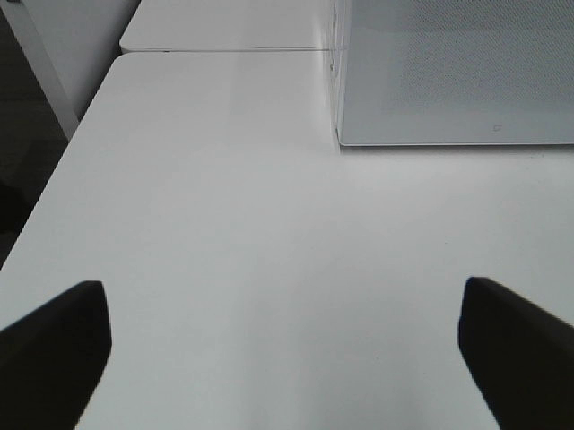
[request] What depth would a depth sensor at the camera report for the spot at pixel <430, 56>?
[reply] 16.7 inches
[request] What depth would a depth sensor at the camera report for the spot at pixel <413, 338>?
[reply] 14.8 inches
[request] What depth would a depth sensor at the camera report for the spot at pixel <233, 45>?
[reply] 28.4 inches
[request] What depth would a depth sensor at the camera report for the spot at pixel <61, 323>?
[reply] 3.8 inches
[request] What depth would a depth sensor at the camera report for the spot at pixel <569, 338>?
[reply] 3.5 inches
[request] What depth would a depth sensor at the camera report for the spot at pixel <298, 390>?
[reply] 13.8 inches
